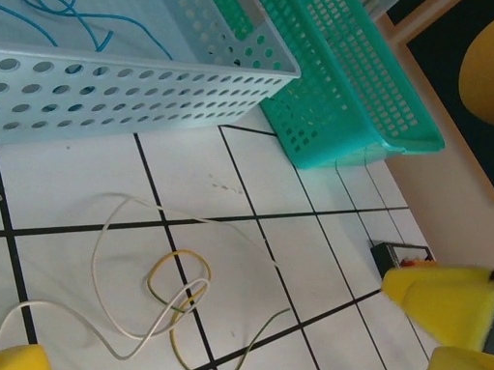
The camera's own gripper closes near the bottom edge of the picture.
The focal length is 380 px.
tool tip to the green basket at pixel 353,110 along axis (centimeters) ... 28.6
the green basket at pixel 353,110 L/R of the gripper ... right
